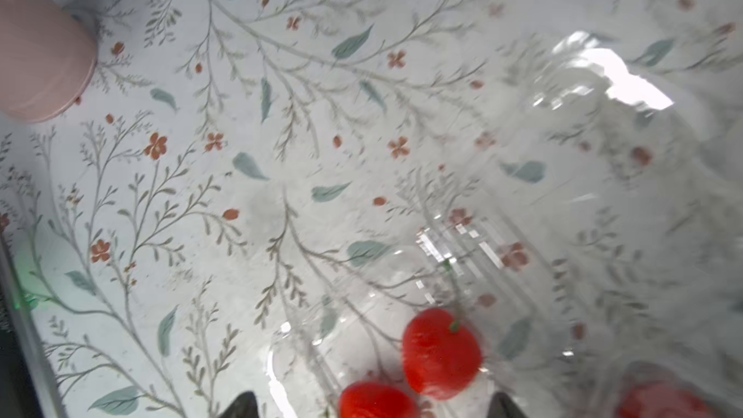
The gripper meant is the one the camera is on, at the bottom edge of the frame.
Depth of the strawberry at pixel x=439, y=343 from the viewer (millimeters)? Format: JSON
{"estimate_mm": 179}
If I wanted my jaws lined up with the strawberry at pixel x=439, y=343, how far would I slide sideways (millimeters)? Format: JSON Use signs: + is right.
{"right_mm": 29}
